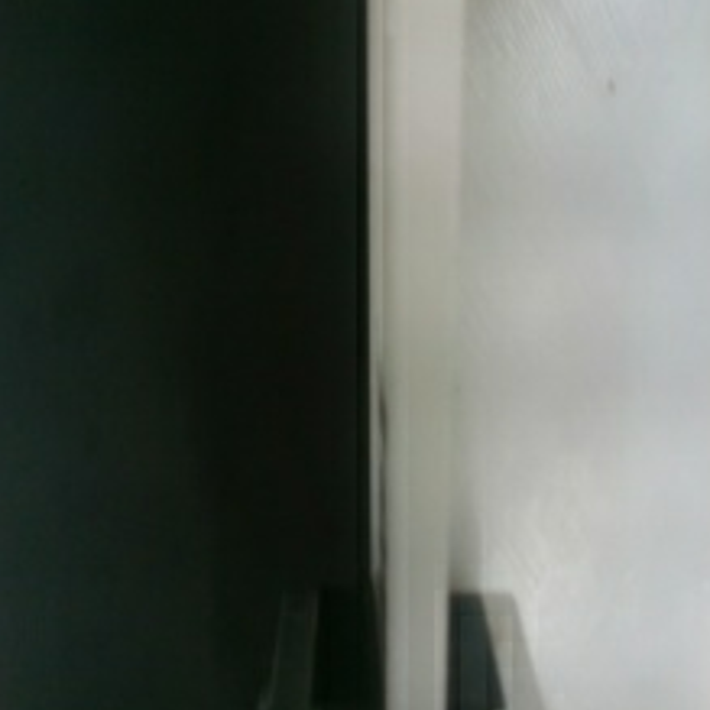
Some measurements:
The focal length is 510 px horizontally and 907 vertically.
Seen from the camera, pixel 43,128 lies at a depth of 11.7cm.
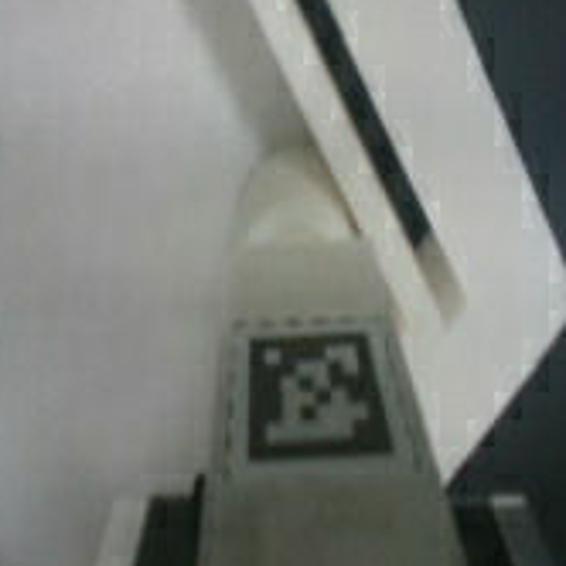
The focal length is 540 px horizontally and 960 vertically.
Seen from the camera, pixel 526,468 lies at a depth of 17.2cm.
